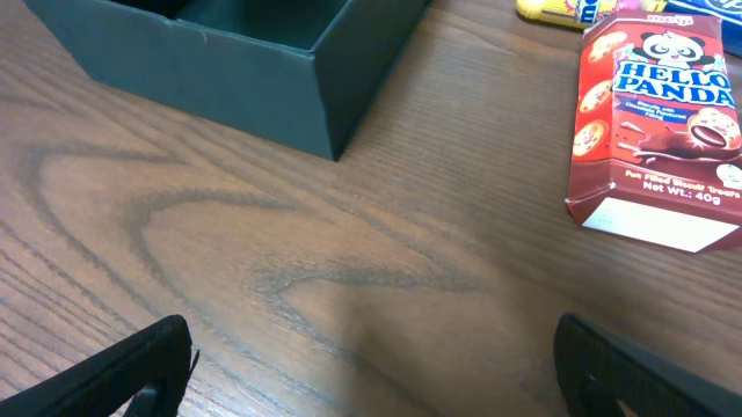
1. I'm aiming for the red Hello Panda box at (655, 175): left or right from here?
right
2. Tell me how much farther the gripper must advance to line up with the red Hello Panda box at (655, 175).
9.1 centimeters
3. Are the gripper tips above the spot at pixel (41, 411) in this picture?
yes
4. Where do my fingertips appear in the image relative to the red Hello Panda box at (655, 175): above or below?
below
